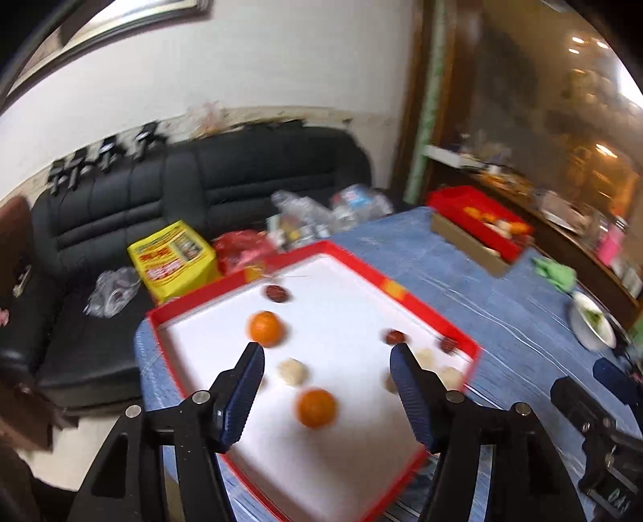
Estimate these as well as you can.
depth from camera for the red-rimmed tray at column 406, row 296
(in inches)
Estimated at 11.8 inches.
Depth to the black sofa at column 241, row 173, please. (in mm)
Around 965 millimetres.
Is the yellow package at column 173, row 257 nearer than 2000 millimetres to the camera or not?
yes
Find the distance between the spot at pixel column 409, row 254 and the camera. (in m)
About 0.419 metres from the camera.
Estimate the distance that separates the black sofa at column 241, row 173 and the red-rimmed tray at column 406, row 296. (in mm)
Somewhere around 954 millimetres.
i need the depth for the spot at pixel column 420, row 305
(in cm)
The camera is 29.0 centimetres from the spot at pixel column 420, row 305.
